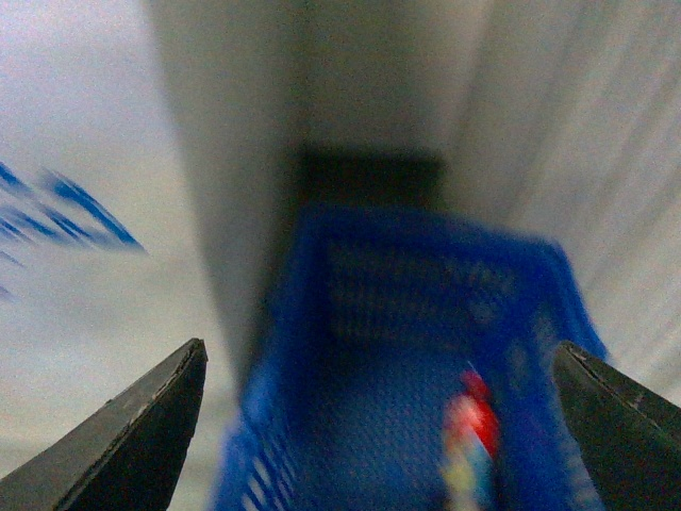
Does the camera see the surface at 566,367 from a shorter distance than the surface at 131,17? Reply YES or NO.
YES

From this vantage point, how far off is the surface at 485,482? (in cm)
48.6 cm

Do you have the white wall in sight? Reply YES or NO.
YES

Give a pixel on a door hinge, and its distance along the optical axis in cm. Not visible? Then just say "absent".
absent

